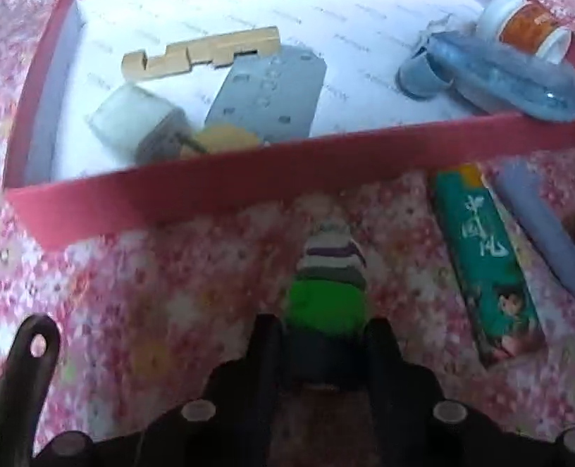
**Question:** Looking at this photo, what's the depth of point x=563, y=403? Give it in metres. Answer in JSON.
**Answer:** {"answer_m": 0.114}

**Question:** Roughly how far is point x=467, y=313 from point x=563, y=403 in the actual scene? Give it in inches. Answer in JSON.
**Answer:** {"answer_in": 1.9}

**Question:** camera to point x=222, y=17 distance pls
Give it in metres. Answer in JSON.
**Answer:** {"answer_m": 0.225}

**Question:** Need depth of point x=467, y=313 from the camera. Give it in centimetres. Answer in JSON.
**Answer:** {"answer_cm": 13.3}

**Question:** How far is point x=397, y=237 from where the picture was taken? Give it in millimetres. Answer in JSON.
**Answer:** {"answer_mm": 149}

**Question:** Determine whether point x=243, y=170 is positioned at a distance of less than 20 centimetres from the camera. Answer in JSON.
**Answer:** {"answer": true}

